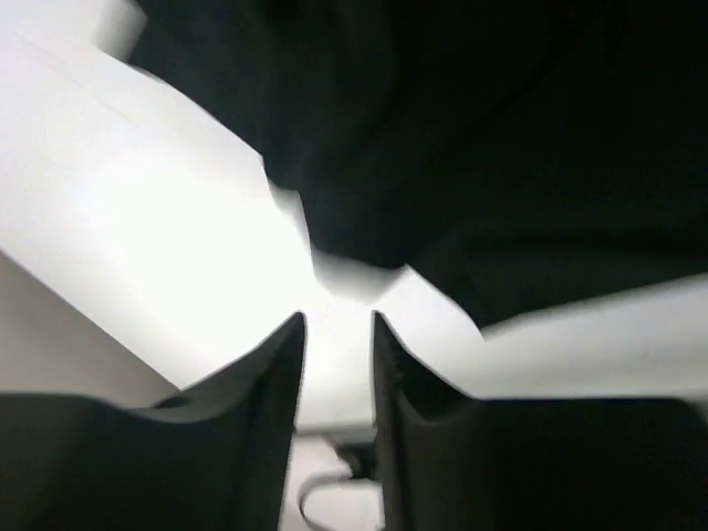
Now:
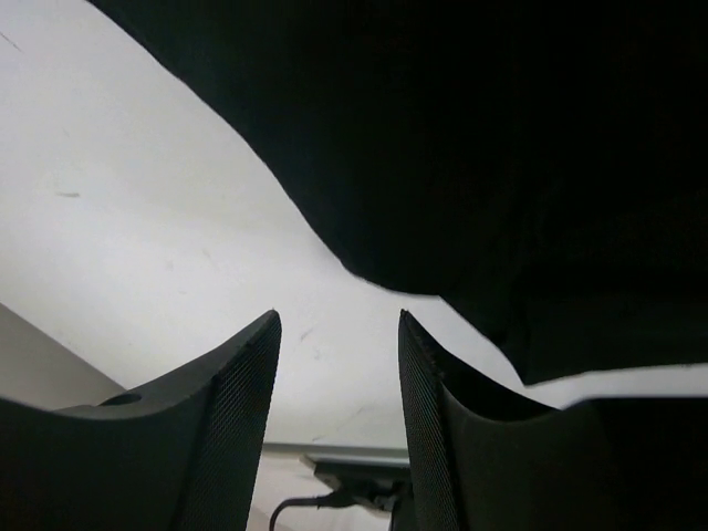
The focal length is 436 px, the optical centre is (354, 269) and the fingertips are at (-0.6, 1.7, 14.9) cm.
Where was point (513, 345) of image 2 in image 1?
[464, 299]
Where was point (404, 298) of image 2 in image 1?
[384, 274]
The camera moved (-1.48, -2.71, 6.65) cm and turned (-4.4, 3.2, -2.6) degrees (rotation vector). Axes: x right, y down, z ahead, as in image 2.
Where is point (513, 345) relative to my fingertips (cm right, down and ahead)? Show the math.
Match in image 1: (464, 299)
Lens distortion: small
Corrected for the turn = (464, 299) rotated by (4.4, -3.2, 2.6) degrees = (437, 270)
Parallax in x = 437 − 513 = -76 px
Pixels from centre = 437 − 354 = 83 px
Depth = (focal length × move right − pixels from centre × move ahead) / parallax = (436 × (-1.48) − 83 × 6.65) / (-76) = (-645.28 − 551.95) / (-76) = -1197.23 / (-76) = 15.8 cm
Right of the camera = (x − centre x) × depth / focal length = (513 − 354) × 15.8 / 436 = 5.8 cm
Down from the camera = (y − centre y) × depth / focal length = (345 − 269) × 15.8 / 436 = 2.8 cm
Offset = (right, down, depth) − fingertips = (5.8, 2.8, 15.8) − (-0.6, 1.7, 14.9) = (6.4, 1.1, 0.9) cm
Between the fingers? no
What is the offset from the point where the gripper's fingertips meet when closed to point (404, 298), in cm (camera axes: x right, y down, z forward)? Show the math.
Match in image 1: (384, 274)
Lens distortion: small
Corrected for the turn = (384, 274) rotated by (4.4, -3.2, 2.6) degrees = (360, 241)
Parallax in y = 241 − 298 = -57 px
Pixels from centre = 241 − 269 = -28 px
Depth = (focal length × move down − pixels from centre × move ahead) / parallax = (436 × (-2.71) − (-28) × 6.65) / (-57) = (-1181.56 − (-186.2)) / (-57) = -995.36 / (-57) = 17.5 cm
Right of the camera = (x − centre x) × depth / focal length = (404 − 354) × 17.5 / 436 = 2.0 cm
Down from the camera = (y − centre y) × depth / focal length = (298 − 269) × 17.5 / 436 = 1.2 cm
Offset = (right, down, depth) − fingertips = (2.0, 1.2, 17.5) − (-0.6, 1.7, 14.9) = (2.6, -0.5, 2.6) cm
Between the fingers? no
